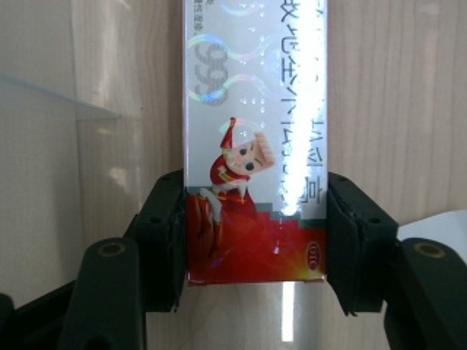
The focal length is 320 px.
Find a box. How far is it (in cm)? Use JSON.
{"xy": [256, 51], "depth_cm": 8.6}
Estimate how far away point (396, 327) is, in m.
0.068
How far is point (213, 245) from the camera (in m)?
0.089
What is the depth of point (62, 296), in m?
0.067
